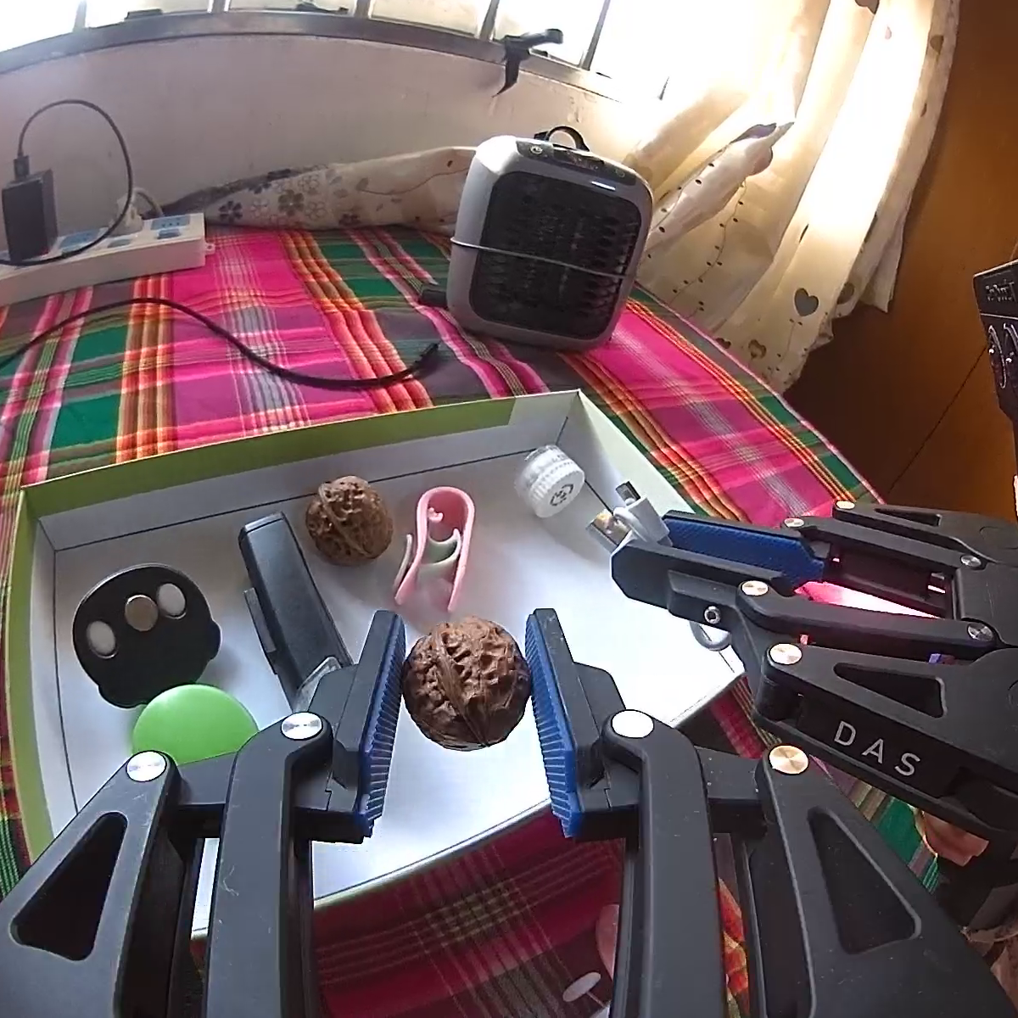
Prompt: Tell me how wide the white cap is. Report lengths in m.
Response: 0.026

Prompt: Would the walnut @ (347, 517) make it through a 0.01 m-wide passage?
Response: no

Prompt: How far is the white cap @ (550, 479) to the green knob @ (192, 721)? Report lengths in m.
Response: 0.155

